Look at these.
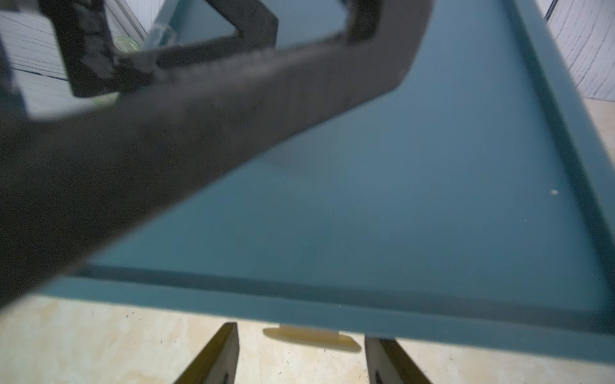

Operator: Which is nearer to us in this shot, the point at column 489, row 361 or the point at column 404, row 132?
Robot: The point at column 404, row 132
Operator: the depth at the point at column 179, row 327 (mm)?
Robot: 267 millimetres
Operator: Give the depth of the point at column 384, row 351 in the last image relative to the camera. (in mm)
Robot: 73 millimetres
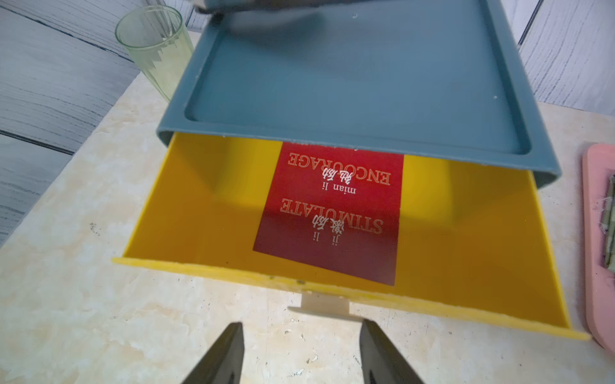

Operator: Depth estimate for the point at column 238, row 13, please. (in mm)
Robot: 143 millimetres
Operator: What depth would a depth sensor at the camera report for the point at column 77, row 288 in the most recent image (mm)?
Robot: 293 millimetres
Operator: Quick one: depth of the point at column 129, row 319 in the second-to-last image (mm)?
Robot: 275 millimetres
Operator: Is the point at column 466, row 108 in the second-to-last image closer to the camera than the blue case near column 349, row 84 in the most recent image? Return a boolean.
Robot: True
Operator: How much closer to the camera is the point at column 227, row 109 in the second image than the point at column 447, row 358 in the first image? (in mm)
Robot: 119 millimetres
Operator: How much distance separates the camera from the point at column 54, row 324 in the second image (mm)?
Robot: 277 millimetres
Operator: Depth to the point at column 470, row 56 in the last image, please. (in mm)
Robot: 126 millimetres
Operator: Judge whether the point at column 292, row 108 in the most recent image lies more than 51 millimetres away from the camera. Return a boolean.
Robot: True
